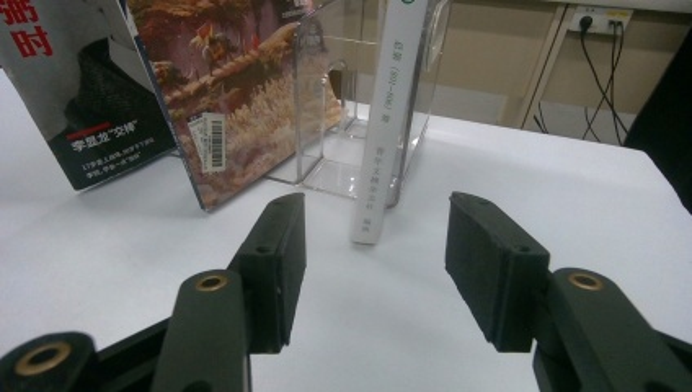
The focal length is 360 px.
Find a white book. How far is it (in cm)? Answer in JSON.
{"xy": [405, 17], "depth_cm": 15.2}
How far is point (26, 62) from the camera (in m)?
0.216
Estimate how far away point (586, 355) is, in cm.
5.1
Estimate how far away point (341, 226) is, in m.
0.254
